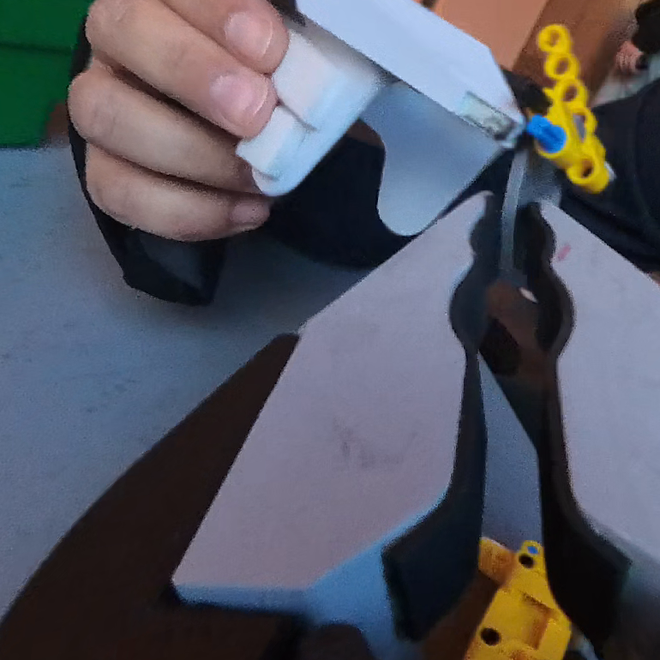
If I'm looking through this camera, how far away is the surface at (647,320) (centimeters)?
8.9 cm
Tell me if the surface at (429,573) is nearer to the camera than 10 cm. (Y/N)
Y
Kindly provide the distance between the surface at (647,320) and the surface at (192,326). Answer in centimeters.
22.5 cm
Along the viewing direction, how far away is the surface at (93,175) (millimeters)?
230 mm
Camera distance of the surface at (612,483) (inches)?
2.8 in
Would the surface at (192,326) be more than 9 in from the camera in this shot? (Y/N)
Y
